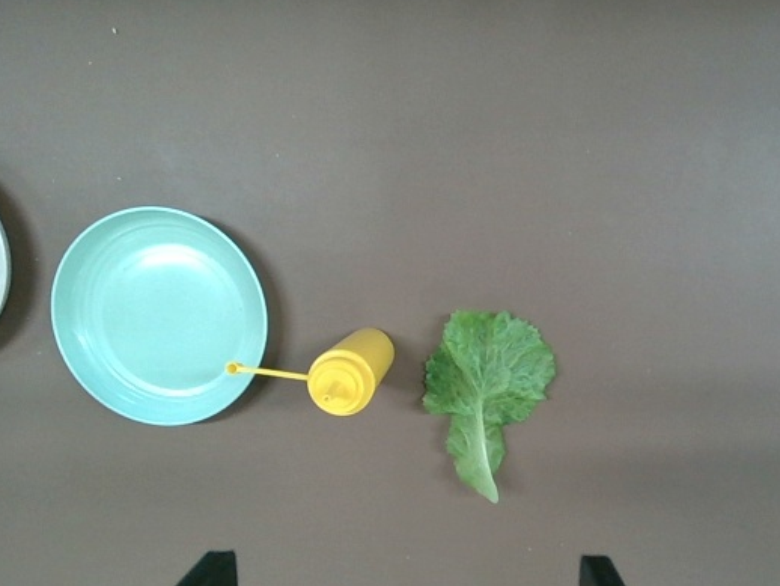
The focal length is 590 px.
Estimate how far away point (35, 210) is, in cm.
53.6
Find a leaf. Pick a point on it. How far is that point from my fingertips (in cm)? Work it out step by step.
Where the fingertips would meet: pixel (414, 568), depth ~ 16.4 cm
Leaf: pixel (490, 369), depth ~ 53.0 cm
Forward = object depth - fingertip depth = 53.0 - 16.4 = 36.6 cm
Right of the fingertips ~ 4.5 cm
Down from the fingertips ~ -4.8 cm
Distance = sqrt(forward**2 + right**2 + down**2) = sqrt(36.6**2 + 4.5**2 + (-4.8)**2) = 37.2 cm
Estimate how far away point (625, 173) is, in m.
0.517
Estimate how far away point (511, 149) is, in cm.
51.6
